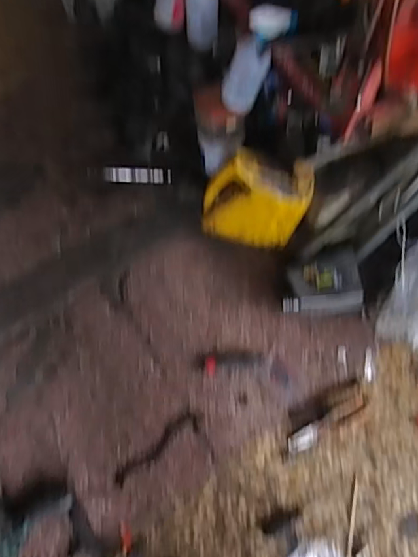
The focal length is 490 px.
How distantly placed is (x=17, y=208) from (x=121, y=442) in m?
0.673

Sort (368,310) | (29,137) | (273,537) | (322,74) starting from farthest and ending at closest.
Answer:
(29,137) → (368,310) → (273,537) → (322,74)

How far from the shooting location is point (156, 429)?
45.59 inches

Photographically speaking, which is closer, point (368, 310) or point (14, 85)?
point (368, 310)

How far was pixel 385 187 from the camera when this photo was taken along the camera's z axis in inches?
40.57

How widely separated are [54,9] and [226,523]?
4.913ft

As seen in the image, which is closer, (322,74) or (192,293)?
(322,74)

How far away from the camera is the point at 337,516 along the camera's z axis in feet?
3.624

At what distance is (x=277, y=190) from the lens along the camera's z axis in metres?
1.035

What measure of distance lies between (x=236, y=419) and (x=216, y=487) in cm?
15.5

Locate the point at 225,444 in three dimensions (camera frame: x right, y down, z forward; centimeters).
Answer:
(3.9, 38.7, 115.0)

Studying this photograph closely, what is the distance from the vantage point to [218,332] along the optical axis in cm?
122.1

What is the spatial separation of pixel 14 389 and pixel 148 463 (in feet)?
1.197

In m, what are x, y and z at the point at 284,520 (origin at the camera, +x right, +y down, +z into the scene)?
(0.168, 0.539, 1.102)

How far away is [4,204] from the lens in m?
1.339

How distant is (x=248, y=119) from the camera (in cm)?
126.9

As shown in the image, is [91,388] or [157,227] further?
[157,227]

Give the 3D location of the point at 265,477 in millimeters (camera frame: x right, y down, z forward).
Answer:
(131, 455, 1129)

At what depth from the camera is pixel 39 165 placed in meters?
1.378

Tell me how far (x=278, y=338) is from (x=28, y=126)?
0.930 metres

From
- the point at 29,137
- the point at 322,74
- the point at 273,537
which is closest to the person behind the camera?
the point at 322,74

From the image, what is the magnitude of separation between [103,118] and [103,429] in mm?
848

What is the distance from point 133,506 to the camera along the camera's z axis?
111.2cm
